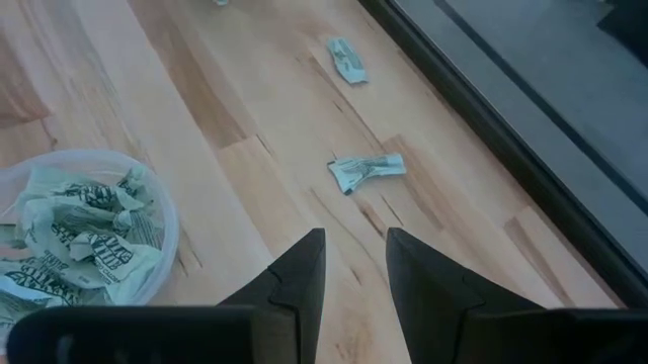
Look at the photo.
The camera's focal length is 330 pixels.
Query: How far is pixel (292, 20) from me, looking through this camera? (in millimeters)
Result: 338 mm
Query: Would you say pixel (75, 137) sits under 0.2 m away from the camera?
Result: Nope
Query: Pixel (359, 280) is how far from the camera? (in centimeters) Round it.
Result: 24 cm
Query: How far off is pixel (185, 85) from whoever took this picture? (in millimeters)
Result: 281 mm
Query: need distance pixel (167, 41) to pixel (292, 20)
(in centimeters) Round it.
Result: 12 cm
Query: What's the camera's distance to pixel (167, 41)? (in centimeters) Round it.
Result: 30 cm
